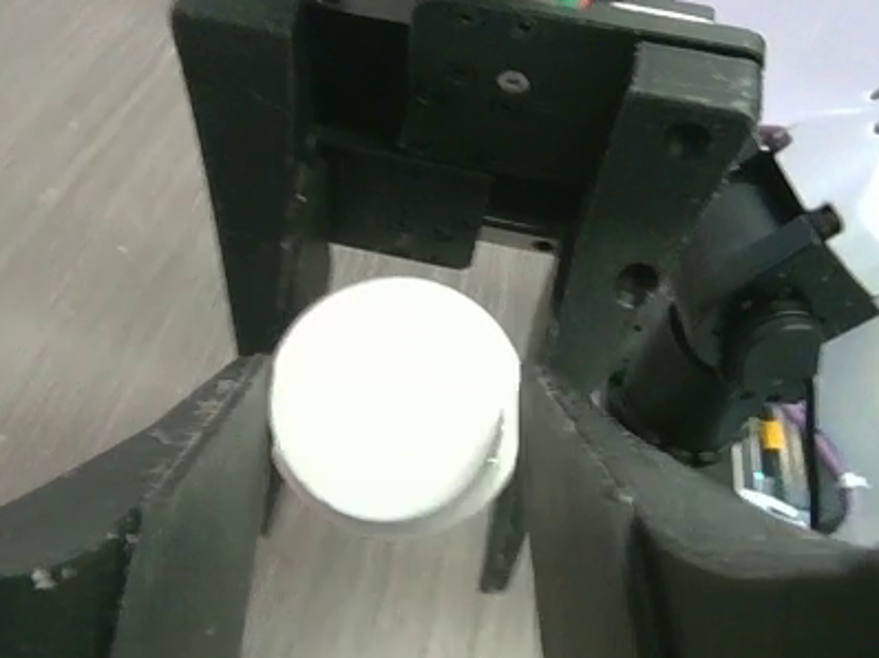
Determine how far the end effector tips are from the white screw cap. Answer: 15 millimeters.
